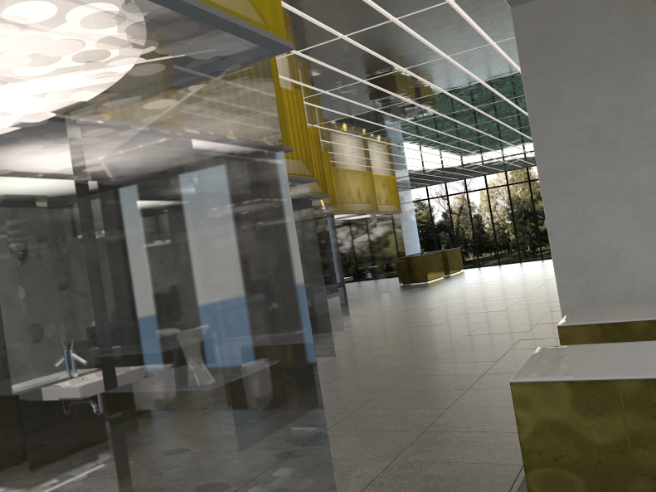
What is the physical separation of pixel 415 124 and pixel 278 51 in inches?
740

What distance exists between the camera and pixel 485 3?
1278 cm

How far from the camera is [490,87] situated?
20578mm

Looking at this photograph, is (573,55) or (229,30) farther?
(573,55)

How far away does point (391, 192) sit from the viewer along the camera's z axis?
39.7m

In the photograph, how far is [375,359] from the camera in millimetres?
15060

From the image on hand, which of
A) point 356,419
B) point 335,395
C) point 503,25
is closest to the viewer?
point 356,419

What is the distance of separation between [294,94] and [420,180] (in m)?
31.1

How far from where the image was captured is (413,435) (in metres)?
8.83

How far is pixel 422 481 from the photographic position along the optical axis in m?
7.09

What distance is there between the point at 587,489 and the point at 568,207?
6.39 metres

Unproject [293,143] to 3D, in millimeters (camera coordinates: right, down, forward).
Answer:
(-728, -2150, 15364)

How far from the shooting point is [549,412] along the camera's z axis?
5513 mm

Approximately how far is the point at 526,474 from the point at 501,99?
59.3ft

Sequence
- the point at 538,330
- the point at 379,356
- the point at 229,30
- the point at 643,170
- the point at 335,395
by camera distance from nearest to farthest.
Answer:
the point at 229,30, the point at 643,170, the point at 335,395, the point at 379,356, the point at 538,330

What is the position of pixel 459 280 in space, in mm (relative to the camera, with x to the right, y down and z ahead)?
(6250, 1767, 38772)

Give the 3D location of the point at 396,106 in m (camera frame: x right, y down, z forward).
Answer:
(1.70, -3.73, 20.36)

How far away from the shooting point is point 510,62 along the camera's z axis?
17.9 m

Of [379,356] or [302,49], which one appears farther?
[379,356]

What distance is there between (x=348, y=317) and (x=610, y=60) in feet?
51.1

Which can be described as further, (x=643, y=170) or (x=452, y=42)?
(x=452, y=42)

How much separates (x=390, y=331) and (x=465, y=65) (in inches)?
272

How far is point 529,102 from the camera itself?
448 inches
